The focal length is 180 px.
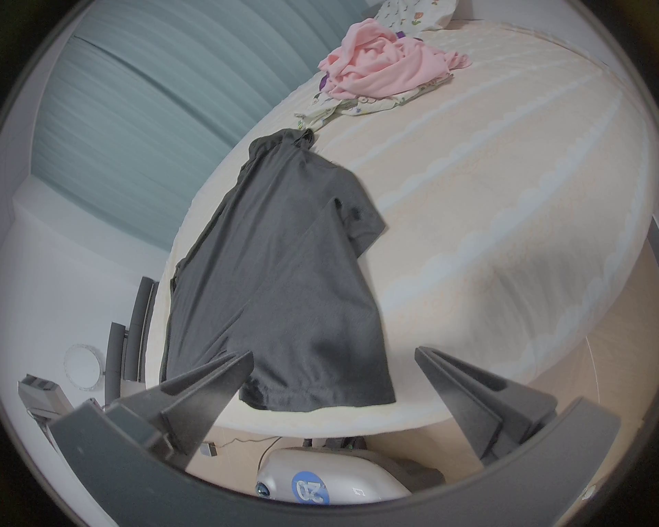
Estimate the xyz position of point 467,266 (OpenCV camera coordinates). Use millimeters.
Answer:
(86, 2, 94)

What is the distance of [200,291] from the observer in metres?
0.30

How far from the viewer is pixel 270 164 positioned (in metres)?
0.32

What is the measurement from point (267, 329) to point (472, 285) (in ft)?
0.54

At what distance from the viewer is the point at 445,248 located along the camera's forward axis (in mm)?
105

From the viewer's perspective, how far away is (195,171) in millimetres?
1292

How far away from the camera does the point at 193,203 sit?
41.25 inches

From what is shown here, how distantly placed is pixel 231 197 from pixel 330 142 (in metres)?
0.29

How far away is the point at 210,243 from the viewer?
37.0cm

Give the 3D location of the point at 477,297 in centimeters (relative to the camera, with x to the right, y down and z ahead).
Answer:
(8.7, 2.0, 8.5)

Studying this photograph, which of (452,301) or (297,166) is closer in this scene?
(452,301)

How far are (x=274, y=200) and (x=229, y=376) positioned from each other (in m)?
0.24

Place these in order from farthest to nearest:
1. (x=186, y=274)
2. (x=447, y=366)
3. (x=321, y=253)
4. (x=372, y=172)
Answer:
(x=186, y=274) > (x=372, y=172) > (x=321, y=253) > (x=447, y=366)

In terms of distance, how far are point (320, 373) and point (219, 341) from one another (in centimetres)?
15.8

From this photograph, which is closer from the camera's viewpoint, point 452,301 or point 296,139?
point 452,301

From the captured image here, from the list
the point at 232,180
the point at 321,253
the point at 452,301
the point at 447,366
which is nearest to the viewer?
the point at 447,366

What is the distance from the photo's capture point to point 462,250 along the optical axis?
0.322 ft

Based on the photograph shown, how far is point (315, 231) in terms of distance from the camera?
167mm

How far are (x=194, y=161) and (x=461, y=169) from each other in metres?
1.92

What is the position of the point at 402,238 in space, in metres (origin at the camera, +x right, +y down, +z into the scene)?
(0.054, -0.019, 0.126)

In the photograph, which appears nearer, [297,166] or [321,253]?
[321,253]

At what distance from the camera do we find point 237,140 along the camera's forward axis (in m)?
1.22

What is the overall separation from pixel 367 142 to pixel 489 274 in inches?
7.92
